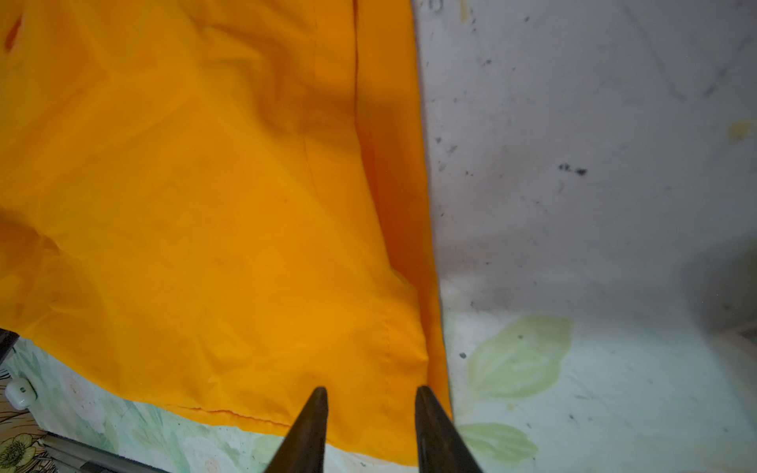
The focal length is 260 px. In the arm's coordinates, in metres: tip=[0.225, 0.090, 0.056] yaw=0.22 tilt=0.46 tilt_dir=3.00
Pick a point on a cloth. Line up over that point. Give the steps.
Cloth: at (217, 225)
Spot straight below the gripper: (404, 333)
Gap right in the image ≈ -0.110 m
Gap up in the image ≈ 0.043 m
Image right, in the arm's axes = (cos(yaw), sin(yaw)) = (cos(0.22), sin(0.22)) = (0.976, 0.218)
Image up, in the arm's axes = (-sin(yaw), cos(yaw)) = (-0.218, 0.976)
Move = gap right · image right + gap up · image up = -0.110 · (0.976, 0.218) + 0.043 · (-0.218, 0.976) = (-0.117, 0.018) m
Goal = tip + move = (0.225, 0.090) + (-0.117, 0.018) = (0.108, 0.108) m
Distance to move = √((-0.117)² + 0.018²) = 0.118 m
Lined up before moving (within 0.02 m)? 0.118 ≥ 0.02, so no
